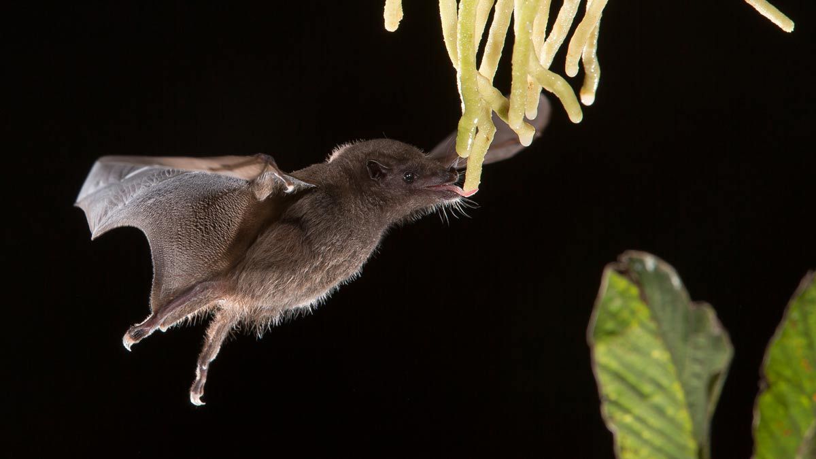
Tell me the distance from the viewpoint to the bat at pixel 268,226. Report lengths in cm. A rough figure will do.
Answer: Close to 28 cm.
